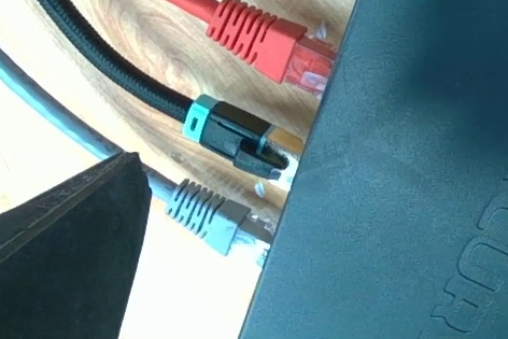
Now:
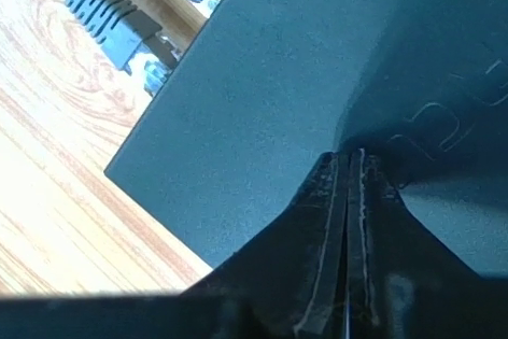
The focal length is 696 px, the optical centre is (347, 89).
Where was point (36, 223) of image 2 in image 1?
hidden
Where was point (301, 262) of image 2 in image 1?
on the gripper
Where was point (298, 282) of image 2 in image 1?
on the gripper
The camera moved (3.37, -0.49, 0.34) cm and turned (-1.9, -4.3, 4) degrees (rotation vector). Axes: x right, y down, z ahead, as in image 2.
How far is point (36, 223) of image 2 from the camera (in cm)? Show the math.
In image 1: hidden, so can't triangulate
Estimated depth ≈ 23.9 cm
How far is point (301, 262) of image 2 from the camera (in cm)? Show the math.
In image 1: it moves with the camera, so can't triangulate
Estimated depth ≈ 8.8 cm
